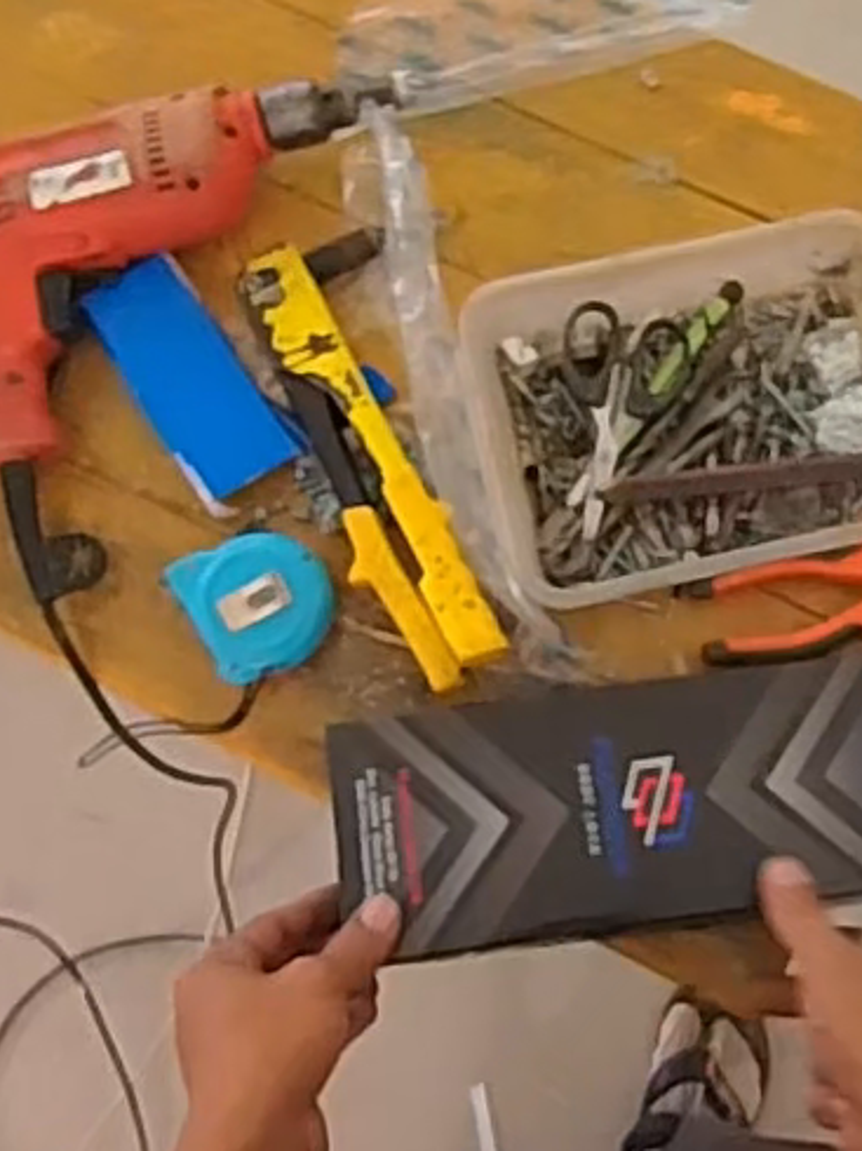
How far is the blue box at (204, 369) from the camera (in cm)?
70.9
